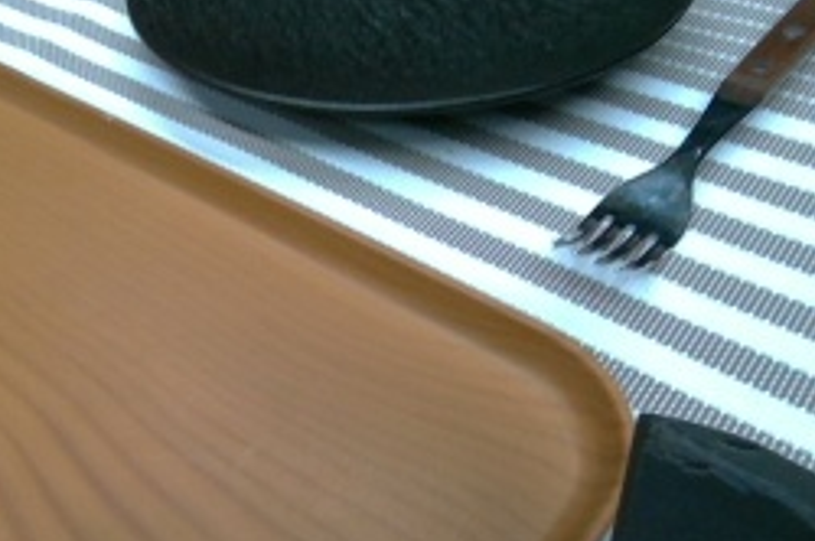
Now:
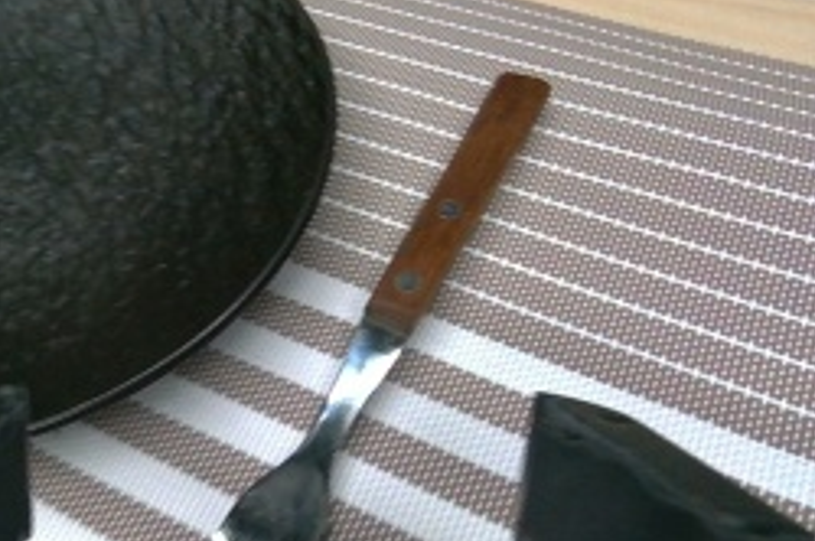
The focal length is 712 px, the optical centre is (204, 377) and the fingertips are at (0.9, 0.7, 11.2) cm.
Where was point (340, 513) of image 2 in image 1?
[696, 211]
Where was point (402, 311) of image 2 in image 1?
[754, 85]
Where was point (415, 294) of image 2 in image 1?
[767, 73]
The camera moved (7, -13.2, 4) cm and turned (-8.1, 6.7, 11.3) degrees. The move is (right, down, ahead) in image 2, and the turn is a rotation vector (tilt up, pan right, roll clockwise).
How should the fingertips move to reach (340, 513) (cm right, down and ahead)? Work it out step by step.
Match in image 1: (696, 211)
Lens distortion: small
Corrected for the turn = (696, 211) rotated by (8.1, -6.7, -11.3) degrees = (554, 31)
Parallax in y = 31 - 513 = -482 px
Pixels from centre = 31 - 377 = -346 px
Depth = (focal length * move down - pixels from centre * move ahead) / parallax = (712 * (-13.2) - (-346) * 4) / (-482) = (-9398.4 - (-1384)) / (-482) = -8014.4 / (-482) = 16.6 cm
Right of the camera = (x - centre x) * depth / focal length = (340 - 204) * 16.6 / 712 = 3.2 cm
Down from the camera = (y - centre y) * depth / focal length = (513 - 377) * 16.6 / 712 = 3.2 cm
Offset = (right, down, depth) - fingertips = (3.2, 3.2, 16.6) - (0.9, 0.7, 11.2) = (2.3, 2.5, 5.4) cm
Between the fingers? no
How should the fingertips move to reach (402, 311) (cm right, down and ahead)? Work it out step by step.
Match in image 1: (754, 85)
Lens distortion: small
Corrected for the turn = (754, 85) rotated by (8.1, -6.7, -11.3) degrees = (593, -110)
Parallax in y = -110 - 311 = -421 px
Pixels from centre = -110 - 377 = -487 px
Depth = (focal length * move down - pixels from centre * move ahead) / parallax = (712 * (-13.2) - (-487) * 4) / (-421) = (-9398.4 - (-1948)) / (-421) = -7450.4 / (-421) = 17.7 cm
Right of the camera = (x - centre x) * depth / focal length = (402 - 204) * 17.7 / 712 = 4.9 cm
Down from the camera = (y - centre y) * depth / focal length = (311 - 377) * 17.7 / 712 = -1.6 cm
Offset = (right, down, depth) - fingertips = (4.9, -1.6, 17.7) - (0.9, 0.7, 11.2) = (4.0, -2.3, 6.5) cm
Between the fingers? no
